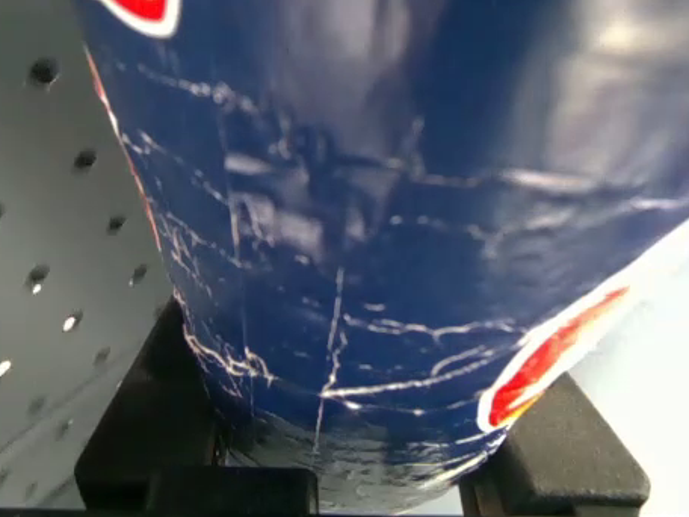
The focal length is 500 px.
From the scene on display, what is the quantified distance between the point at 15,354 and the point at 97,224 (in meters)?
0.045

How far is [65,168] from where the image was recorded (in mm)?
113

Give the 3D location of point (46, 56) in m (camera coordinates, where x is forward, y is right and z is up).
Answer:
(0.096, -0.062, 0.042)

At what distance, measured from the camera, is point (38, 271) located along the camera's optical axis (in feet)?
0.403

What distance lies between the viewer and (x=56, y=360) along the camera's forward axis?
14.6 centimetres

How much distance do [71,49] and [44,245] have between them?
50mm

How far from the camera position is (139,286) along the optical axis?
0.517ft

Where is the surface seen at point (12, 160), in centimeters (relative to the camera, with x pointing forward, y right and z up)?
(10.2, -7.3, 2.2)

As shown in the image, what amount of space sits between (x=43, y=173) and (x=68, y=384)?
82mm

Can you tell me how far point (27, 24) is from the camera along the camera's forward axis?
9.1 cm

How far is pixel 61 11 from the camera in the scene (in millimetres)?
93

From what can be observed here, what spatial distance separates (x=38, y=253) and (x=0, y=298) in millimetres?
15

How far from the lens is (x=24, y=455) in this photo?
0.159m

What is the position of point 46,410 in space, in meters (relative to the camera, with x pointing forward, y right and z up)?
(0.155, -0.100, -0.051)

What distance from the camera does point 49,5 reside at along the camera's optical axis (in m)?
0.092

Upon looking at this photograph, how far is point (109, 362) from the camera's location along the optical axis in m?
0.168

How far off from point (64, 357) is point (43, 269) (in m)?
0.038

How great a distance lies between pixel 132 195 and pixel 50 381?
0.069 metres
